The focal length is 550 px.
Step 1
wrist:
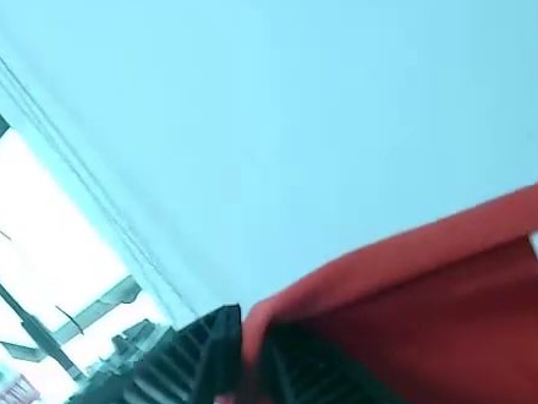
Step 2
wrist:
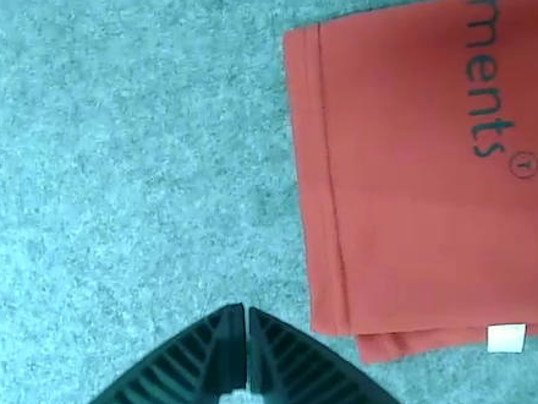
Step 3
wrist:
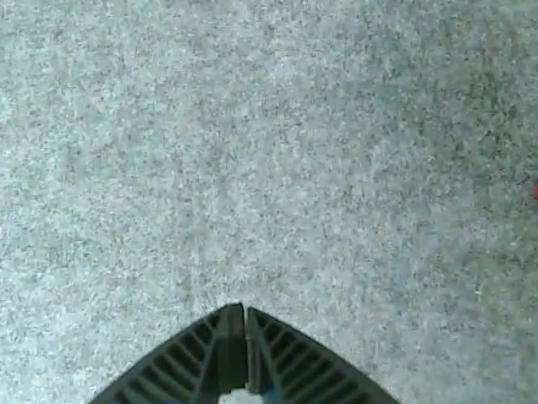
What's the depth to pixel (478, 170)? 25.8 cm.
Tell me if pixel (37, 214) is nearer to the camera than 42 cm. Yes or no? Yes.
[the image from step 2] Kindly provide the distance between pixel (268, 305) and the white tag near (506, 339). 10.9 cm.
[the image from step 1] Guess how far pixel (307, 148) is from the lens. 51.4 cm.
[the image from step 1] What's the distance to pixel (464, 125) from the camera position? 47.1 cm.
